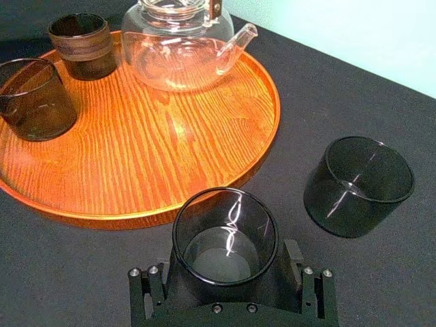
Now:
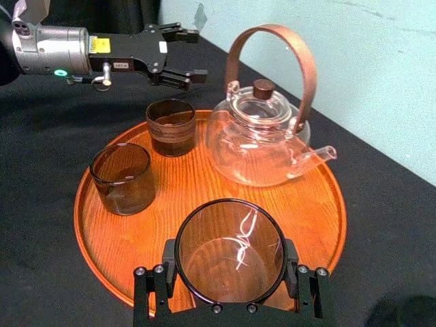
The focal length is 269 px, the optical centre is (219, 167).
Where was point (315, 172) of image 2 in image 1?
[248, 72]
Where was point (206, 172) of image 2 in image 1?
[132, 88]
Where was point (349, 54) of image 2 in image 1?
out of view
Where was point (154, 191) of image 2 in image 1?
[75, 113]
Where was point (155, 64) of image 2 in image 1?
out of view
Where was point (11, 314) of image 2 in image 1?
out of view
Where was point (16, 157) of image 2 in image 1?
out of view
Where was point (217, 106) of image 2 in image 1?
[128, 12]
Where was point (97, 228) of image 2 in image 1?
[12, 157]
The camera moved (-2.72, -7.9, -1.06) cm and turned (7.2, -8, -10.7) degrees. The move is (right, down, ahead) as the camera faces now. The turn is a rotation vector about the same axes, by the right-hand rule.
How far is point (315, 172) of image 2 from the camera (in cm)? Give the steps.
In image 1: (248, 72)
Lens distortion: small
Corrected for the turn = (248, 72) rotated by (-7.2, 8, 10.7) degrees = (299, 117)
Disparity in y = 117 − 172 = -55 px
Pixels from centre = 117 − 167 = -50 px
Depth = (focal length × move down − pixels from centre × move ahead) ÷ disparity = (269 × (-7.9) − (-50) × (-1.06)) ÷ (-55) = (-2125.1 − 53) ÷ (-55) = -2178.1 ÷ (-55) = 39.6 cm
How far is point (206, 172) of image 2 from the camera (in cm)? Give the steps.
In image 1: (132, 88)
Lens distortion: small
Corrected for the turn = (132, 88) rotated by (-7.2, 8, 10.7) degrees = (186, 115)
Disparity in y = 115 − 172 = -57 px
Pixels from centre = 115 − 167 = -52 px
Depth = (focal length × move down − pixels from centre × move ahead) ÷ disparity = (269 × (-7.9) − (-52) × (-1.06)) ÷ (-57) = (-2125.1 − 55.12) ÷ (-57) = -2180.22 ÷ (-57) = 38.2 cm
